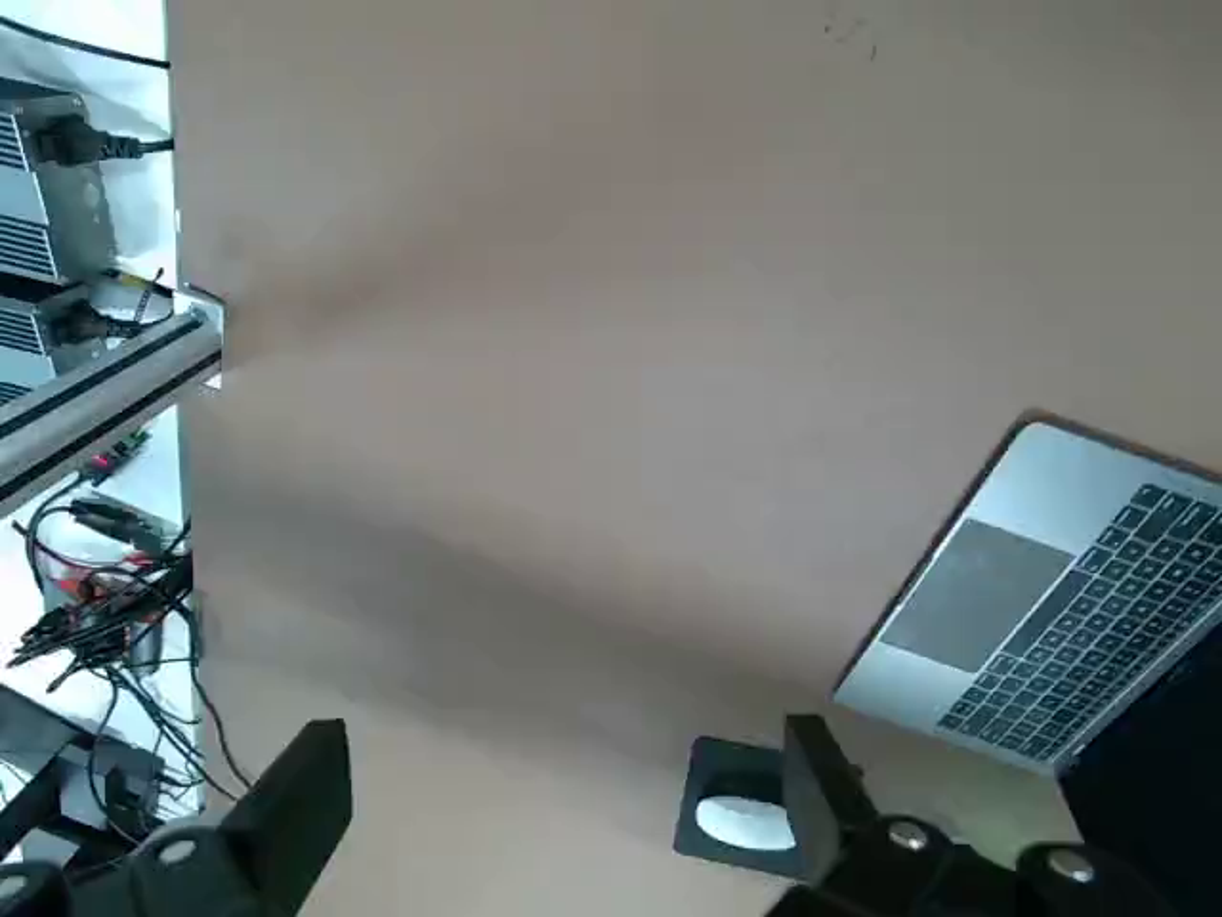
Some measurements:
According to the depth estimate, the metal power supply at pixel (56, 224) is 501 millimeters from the camera.
